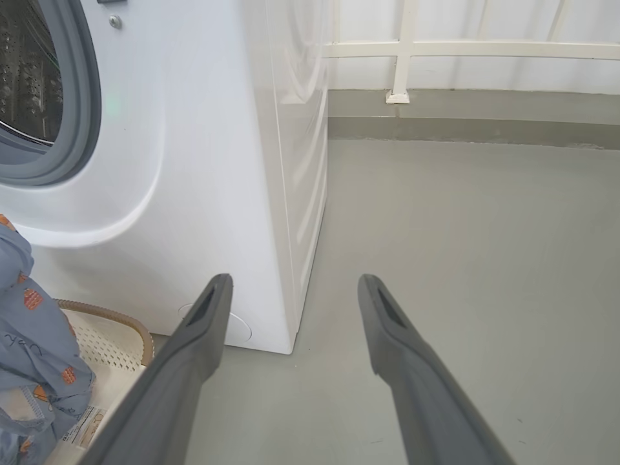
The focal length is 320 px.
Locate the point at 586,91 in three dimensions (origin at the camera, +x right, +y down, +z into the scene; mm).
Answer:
(871, -445, 1036)

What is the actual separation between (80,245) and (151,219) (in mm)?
130

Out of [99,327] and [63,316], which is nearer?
[63,316]

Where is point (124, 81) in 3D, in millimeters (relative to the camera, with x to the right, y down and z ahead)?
(-141, -115, 230)

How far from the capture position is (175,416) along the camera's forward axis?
0.060 meters

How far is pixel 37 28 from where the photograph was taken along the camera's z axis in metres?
0.513

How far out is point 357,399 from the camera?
1.413 feet

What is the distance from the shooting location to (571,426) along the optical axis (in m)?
0.398

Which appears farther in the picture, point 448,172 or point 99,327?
point 448,172

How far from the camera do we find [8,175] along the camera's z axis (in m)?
0.322

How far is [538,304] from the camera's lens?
0.535m

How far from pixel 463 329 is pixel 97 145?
536 mm

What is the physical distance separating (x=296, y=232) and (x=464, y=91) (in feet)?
3.208

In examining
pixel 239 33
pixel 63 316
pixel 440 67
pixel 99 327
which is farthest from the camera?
pixel 440 67

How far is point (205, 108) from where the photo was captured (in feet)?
0.711

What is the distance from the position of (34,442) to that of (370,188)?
0.756 m

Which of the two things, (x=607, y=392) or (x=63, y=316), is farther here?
(x=607, y=392)

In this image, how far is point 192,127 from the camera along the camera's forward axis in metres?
0.228

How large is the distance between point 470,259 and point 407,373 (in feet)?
1.985

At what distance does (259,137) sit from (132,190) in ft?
0.518

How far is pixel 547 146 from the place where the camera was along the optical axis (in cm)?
92.3

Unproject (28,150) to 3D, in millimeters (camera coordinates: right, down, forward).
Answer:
(-339, -99, 352)

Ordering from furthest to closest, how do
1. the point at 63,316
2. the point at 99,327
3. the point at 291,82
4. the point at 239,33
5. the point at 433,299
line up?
the point at 433,299
the point at 99,327
the point at 63,316
the point at 291,82
the point at 239,33
